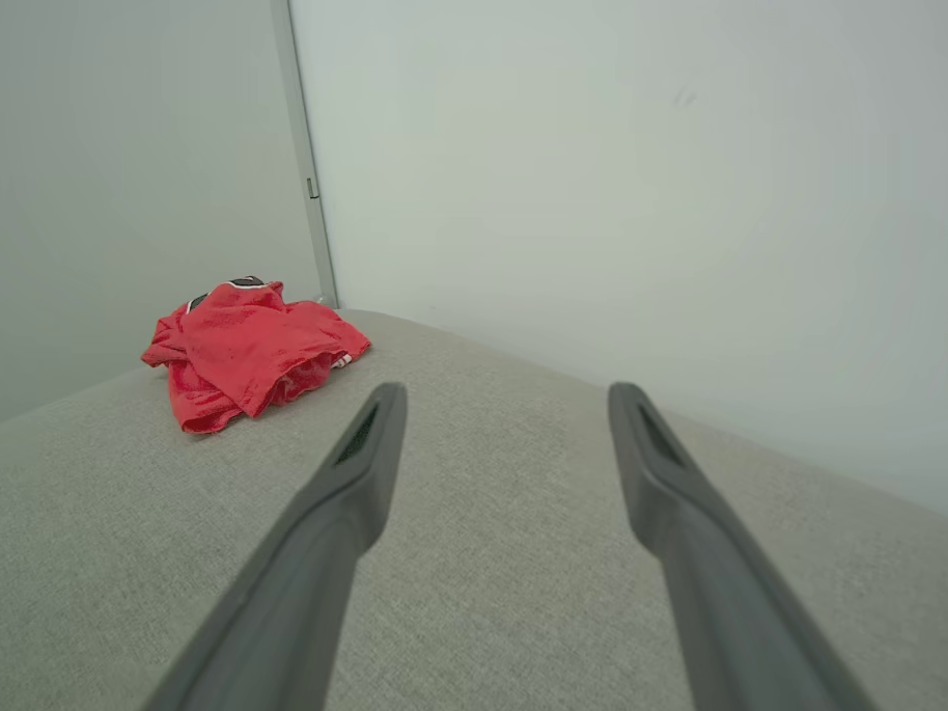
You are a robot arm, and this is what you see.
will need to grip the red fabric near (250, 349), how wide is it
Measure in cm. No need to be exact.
about 17 centimeters
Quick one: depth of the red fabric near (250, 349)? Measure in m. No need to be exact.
about 0.43 meters
